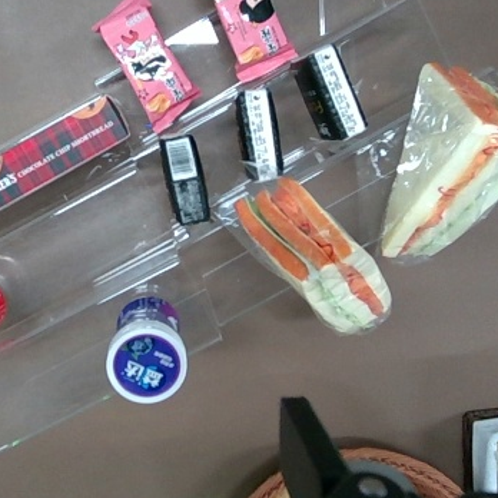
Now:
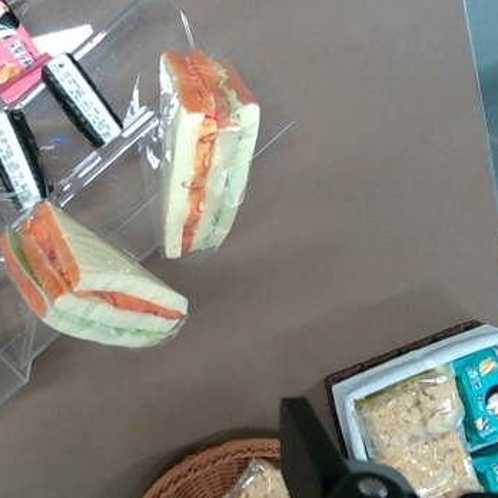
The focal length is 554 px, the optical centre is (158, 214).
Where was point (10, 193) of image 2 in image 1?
[251, 164]
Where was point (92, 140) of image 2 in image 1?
[333, 132]
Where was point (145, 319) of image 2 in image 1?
[361, 307]
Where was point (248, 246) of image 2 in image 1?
[421, 266]
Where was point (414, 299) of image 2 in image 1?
out of view
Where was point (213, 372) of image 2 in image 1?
[358, 379]
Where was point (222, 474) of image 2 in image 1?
hidden
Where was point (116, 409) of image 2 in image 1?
[258, 390]
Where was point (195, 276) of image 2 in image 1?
hidden
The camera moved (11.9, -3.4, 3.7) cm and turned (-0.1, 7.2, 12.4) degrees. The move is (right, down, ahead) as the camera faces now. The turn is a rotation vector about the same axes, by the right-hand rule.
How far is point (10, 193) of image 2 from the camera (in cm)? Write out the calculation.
In image 1: (251, 164)
Lens distortion: small
Corrected for the turn = (251, 164) rotated by (0.1, -7.2, -12.4) degrees = (168, 152)
Parallax in x = 168 − 10 = 158 px
Pixels from centre = 168 − 158 = 10 px
Depth = (focal length × move right − pixels from centre × move ahead) ÷ parallax = (554 × 11.9 − 10 × 3.7) ÷ 158 = (6592.6 − 37) ÷ 158 = 6555.6 ÷ 158 = 41.5 cm
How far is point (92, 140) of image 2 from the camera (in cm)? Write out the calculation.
In image 1: (333, 132)
Lens distortion: small
Corrected for the turn = (333, 132) rotated by (0.1, -7.2, -12.4) degrees = (239, 106)
Parallax in x = 239 − 92 = 147 px
Pixels from centre = 239 − 158 = 81 px
Depth = (focal length × move right − pixels from centre × move ahead) ÷ parallax = (554 × 11.9 − 81 × 3.7) ÷ 147 = (6592.6 − 299.7) ÷ 147 = 6292.9 ÷ 147 = 42.8 cm
